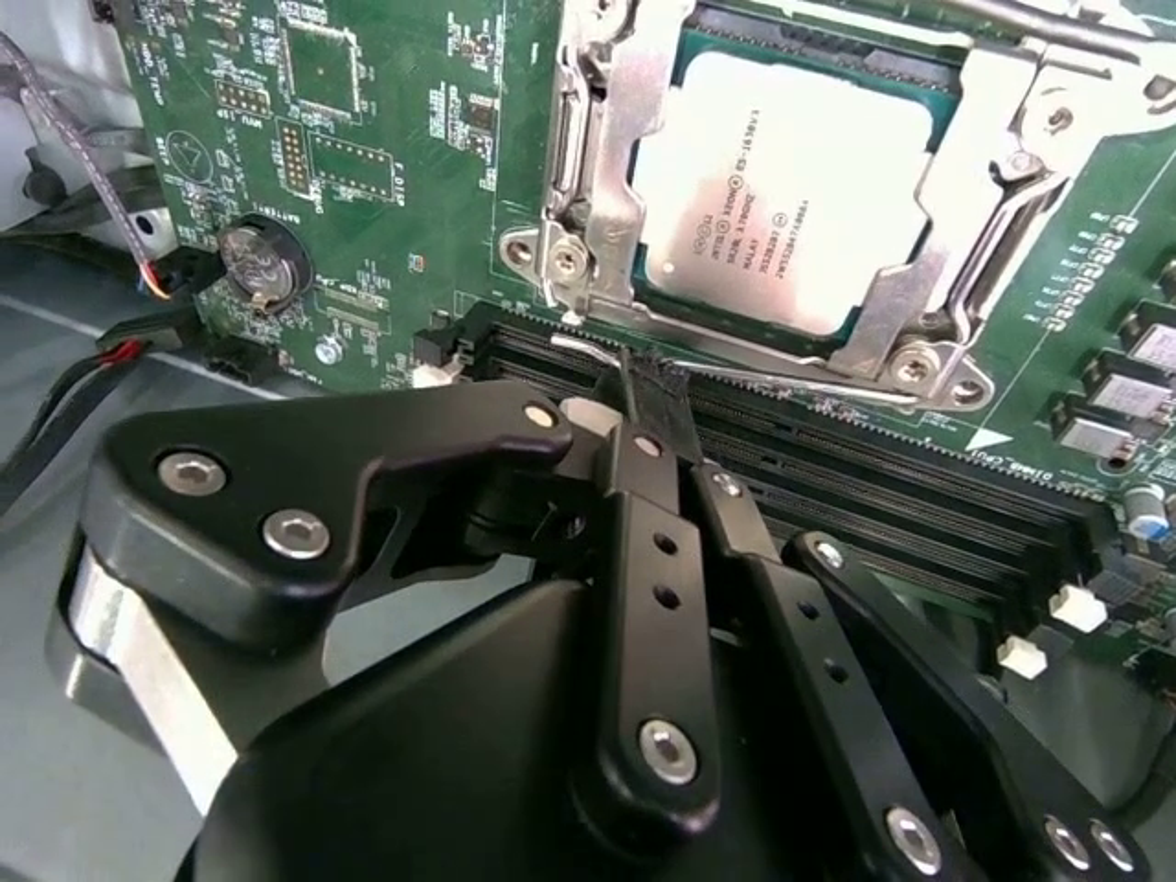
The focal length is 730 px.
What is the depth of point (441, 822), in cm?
5.8
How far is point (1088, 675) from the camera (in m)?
0.174
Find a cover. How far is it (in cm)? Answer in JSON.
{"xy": [614, 166], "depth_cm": 12.8}
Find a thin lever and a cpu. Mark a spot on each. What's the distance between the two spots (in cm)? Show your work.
Thin lever: at (809, 377), depth ≈ 14.9 cm
Cpu: at (789, 184), depth ≈ 11.9 cm
Gap in the image plane ≈ 3.2 cm
Depth gap = 14.9 − 11.9 = 3.0 cm
Distance = √(gap in the image plane² + depth gap²) = √(3.2² + 3.0²) = 4.4 cm
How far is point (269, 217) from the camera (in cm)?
17.3
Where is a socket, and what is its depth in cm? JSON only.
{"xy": [735, 316], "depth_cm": 14.4}
